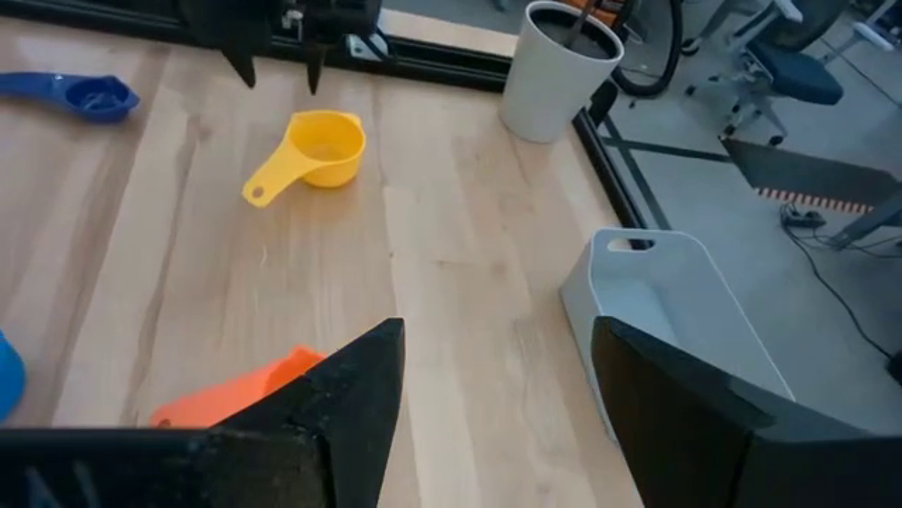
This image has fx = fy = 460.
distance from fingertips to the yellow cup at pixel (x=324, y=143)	0.422m
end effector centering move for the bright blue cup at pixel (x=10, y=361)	left 0.280m and down 0.100m
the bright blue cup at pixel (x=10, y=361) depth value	0.276m
